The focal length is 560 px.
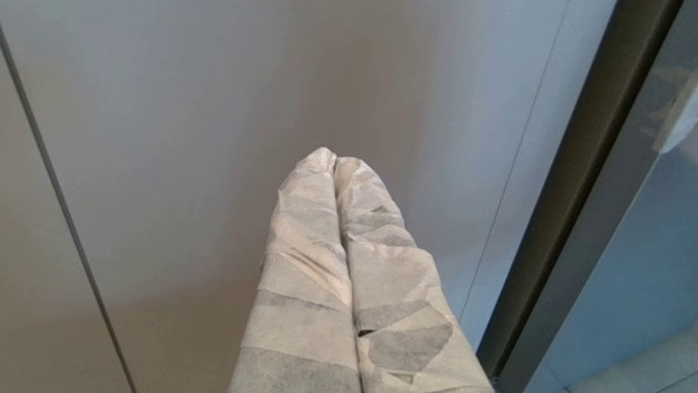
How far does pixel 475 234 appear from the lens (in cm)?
70.9

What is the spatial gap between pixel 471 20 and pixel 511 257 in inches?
16.46

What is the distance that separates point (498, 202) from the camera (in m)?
0.690

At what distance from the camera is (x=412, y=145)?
21.32 inches

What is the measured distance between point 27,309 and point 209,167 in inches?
7.56

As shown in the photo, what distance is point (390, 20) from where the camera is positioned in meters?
0.435

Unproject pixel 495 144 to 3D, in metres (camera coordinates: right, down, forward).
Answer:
(0.153, -0.055, 0.612)

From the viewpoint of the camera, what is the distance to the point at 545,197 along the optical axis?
0.772 meters

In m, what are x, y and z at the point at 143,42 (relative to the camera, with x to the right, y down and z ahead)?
(-0.132, -0.099, 0.343)

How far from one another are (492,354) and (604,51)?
1.825 ft

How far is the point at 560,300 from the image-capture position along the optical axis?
0.798 meters

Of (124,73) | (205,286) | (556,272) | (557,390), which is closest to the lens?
(124,73)

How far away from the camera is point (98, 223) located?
0.413m

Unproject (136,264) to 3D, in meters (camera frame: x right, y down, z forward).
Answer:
(-0.183, 0.058, 0.458)

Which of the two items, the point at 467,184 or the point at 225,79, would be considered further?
the point at 467,184

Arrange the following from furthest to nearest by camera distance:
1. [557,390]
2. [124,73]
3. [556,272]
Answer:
[557,390] > [556,272] > [124,73]

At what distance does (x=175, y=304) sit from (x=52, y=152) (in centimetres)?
21.1

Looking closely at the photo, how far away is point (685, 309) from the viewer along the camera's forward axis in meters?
1.049

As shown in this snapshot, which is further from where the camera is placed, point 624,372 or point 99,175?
point 624,372

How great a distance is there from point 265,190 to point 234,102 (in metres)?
0.097

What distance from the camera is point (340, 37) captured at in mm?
420

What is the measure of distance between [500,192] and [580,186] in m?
0.110
